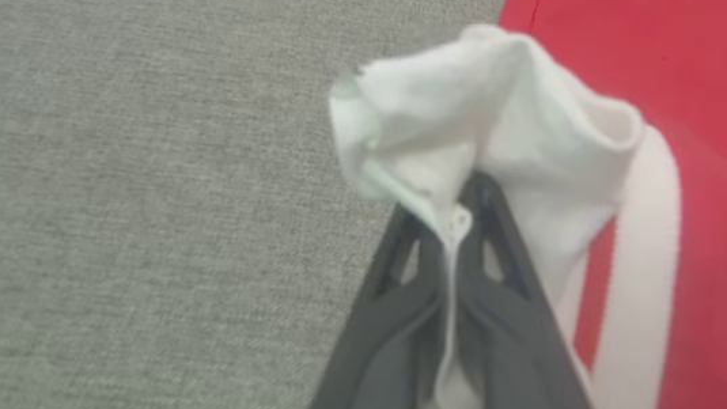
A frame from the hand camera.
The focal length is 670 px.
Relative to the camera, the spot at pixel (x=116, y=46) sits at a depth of 208 mm.
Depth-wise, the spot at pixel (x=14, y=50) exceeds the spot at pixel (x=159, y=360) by 60 mm.
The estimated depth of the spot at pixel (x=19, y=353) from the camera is 145 mm.
